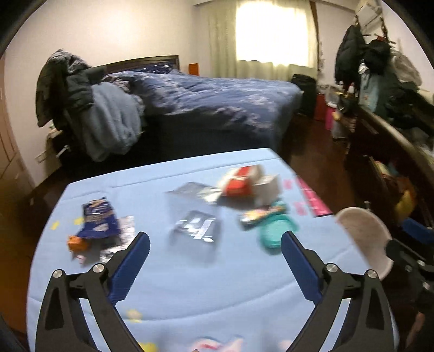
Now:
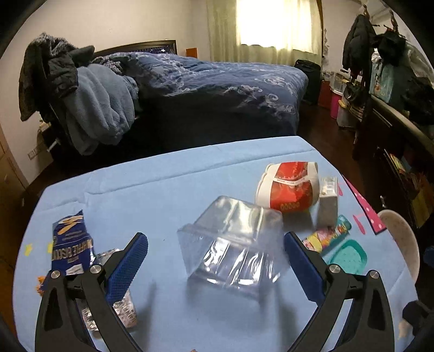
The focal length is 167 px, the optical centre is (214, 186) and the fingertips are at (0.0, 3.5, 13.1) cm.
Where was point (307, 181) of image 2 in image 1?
[250, 176]
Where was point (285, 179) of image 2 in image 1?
[238, 177]
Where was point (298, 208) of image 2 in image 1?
[242, 193]
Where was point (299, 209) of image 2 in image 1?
[243, 194]
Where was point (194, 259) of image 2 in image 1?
[176, 219]
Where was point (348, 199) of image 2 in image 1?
[294, 192]
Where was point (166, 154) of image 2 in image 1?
[164, 162]
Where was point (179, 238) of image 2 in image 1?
[168, 210]
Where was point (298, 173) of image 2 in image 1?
[247, 172]
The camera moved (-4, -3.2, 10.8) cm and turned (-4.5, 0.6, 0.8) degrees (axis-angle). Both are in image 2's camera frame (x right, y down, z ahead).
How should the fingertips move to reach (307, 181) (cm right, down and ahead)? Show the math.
Match in image 1: (250, 176)
Lens distortion: too large to triangulate
Depth: about 14.5 cm
Right of the camera: about 9.1 cm
Down from the camera: about -0.4 cm
Offset = (right, down, depth) - fingertips = (9.1, -0.4, 14.5) - (0.0, 3.5, 13.1) = (9.1, -3.9, 1.4) cm
Would closing now pinch that exact spot? no
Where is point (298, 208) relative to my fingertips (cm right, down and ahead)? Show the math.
Match in image 1: (242, 193)
Lens distortion: too large to triangulate
Depth: about 14.6 cm
Right of the camera: about 8.2 cm
Down from the camera: about 2.1 cm
Offset = (right, down, depth) - fingertips = (8.2, 2.1, 14.6) - (0.0, 3.5, 13.1) = (8.2, -1.4, 1.5) cm
Would closing now pinch that exact spot? no
